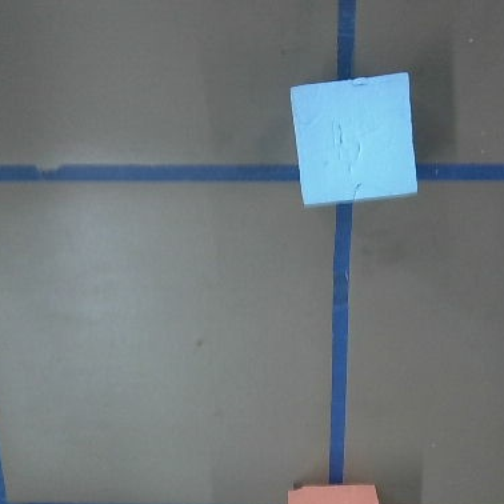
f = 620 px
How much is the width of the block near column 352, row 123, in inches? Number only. 2.3
